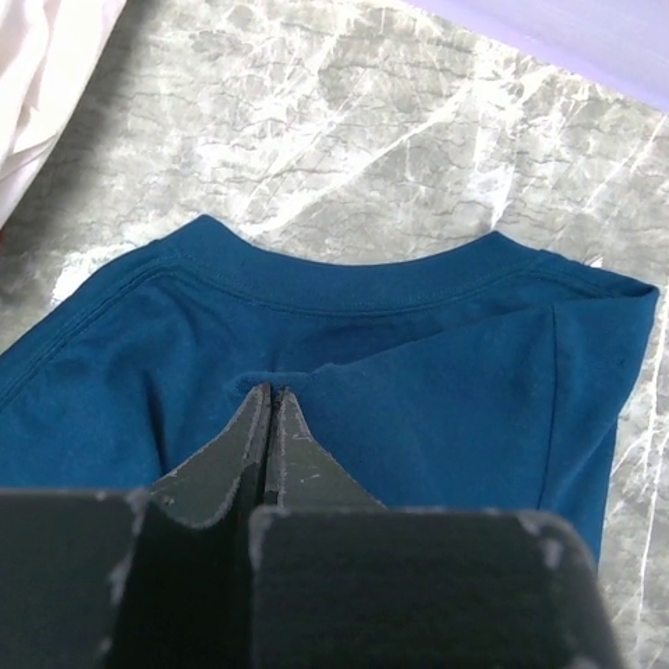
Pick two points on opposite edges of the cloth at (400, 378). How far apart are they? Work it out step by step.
Real size ≈ 28.1 cm
Opposite edges: (20, 341), (624, 401)
Apparent size = √((624 - 20)² + (401 - 341)²) = 607 px
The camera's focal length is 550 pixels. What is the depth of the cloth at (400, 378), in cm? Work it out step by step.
Distance from the camera = focal length · real size / apparent size = 550 · 28.1 / 607 = 25.5 cm
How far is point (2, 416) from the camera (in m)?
0.237
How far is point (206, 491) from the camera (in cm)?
8.0
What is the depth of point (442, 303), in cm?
26.1
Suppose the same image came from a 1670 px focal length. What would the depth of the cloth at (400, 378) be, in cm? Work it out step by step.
Distance from the camera = focal length · real size / apparent size = 1670 · 28.1 / 607 = 77.3 cm
